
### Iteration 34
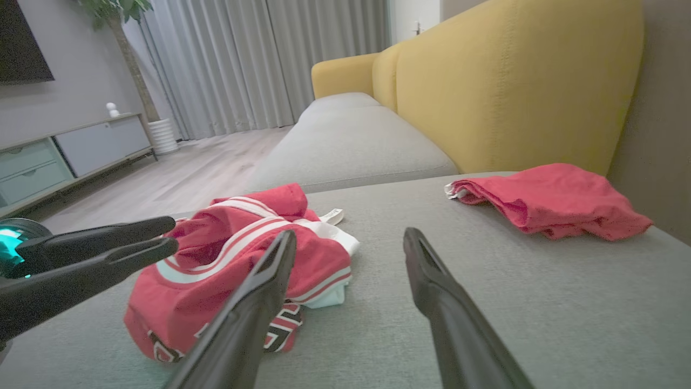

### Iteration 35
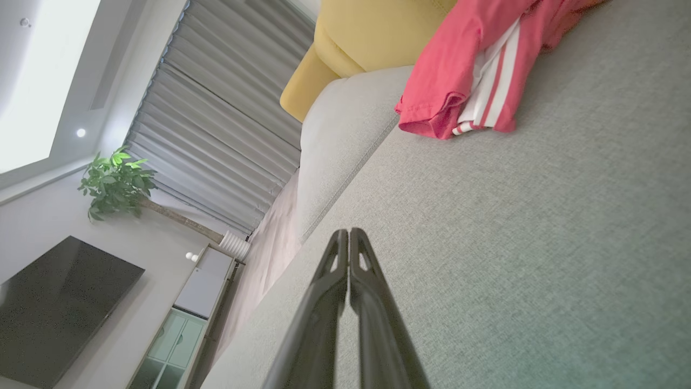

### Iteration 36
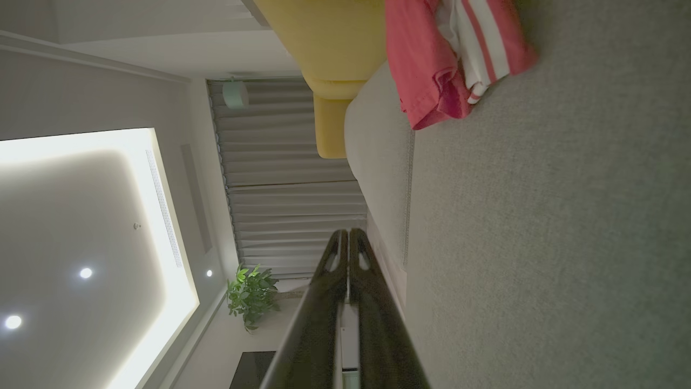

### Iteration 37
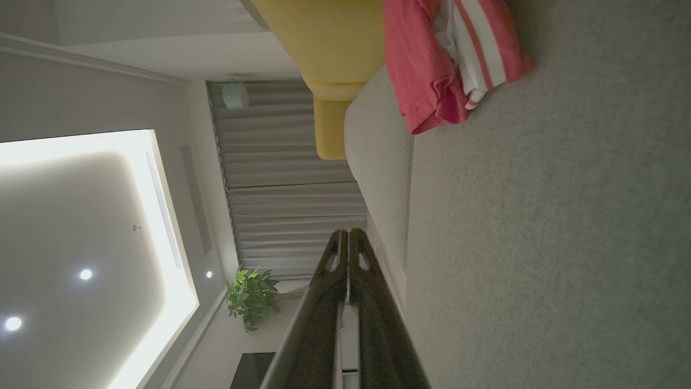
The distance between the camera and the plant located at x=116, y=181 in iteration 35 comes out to 9 ft.
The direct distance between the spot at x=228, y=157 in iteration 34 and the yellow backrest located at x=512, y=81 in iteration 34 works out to 8 ft.
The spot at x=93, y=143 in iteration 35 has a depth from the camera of 11 ft.
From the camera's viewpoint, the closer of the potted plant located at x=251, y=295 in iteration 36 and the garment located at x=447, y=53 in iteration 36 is the garment.
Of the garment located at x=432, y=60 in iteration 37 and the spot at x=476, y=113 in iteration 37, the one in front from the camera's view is the garment located at x=432, y=60 in iteration 37.
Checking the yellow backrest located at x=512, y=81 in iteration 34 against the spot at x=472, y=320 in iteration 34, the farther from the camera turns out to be the yellow backrest located at x=512, y=81 in iteration 34.
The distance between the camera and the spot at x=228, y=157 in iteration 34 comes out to 8 ft.
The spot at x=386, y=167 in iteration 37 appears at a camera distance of 2 ft.
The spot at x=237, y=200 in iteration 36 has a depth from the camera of 13 ft.
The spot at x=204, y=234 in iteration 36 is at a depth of 12 ft.
